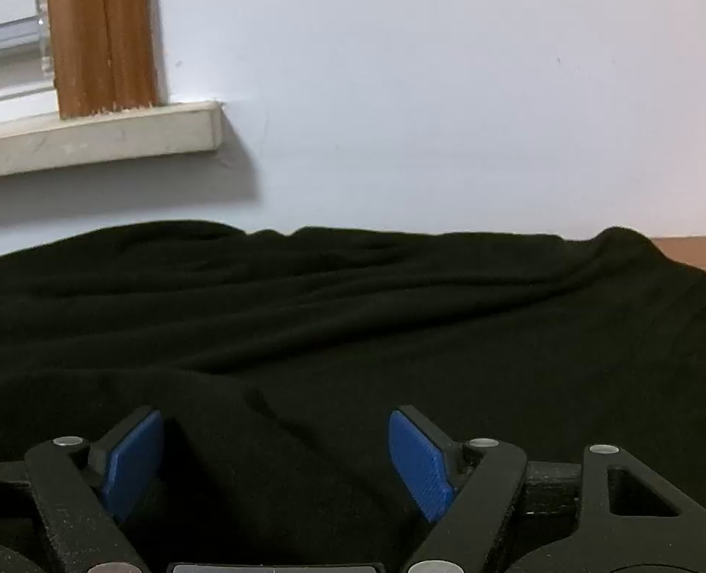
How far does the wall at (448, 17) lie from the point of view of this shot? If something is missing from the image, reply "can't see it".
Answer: about 342 mm
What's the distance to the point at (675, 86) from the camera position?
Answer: about 388 mm
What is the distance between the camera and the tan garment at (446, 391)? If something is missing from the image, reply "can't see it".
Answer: can't see it
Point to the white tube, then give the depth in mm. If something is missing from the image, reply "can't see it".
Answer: can't see it
